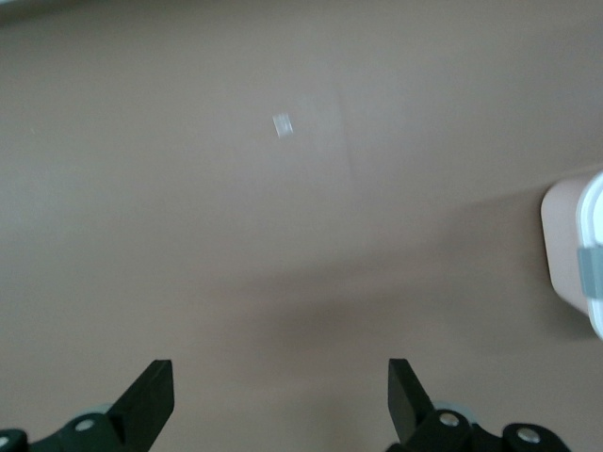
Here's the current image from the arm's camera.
how far the white lid seen at (589, 212) from gripper fingers
44.3 centimetres
